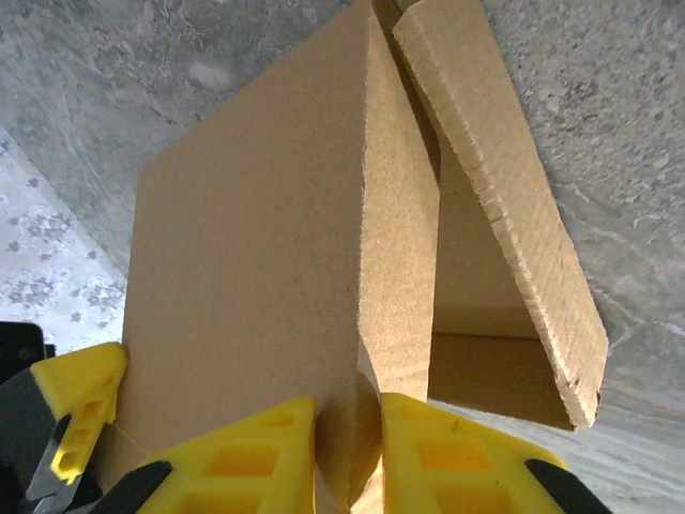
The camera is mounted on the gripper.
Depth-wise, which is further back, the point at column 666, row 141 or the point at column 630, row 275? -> the point at column 630, row 275
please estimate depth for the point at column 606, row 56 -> 110 millimetres
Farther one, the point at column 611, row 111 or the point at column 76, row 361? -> the point at column 76, row 361
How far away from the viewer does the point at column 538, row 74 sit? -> 123 millimetres
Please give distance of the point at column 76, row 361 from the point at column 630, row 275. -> 242 millimetres
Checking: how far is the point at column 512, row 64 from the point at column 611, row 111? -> 31 millimetres
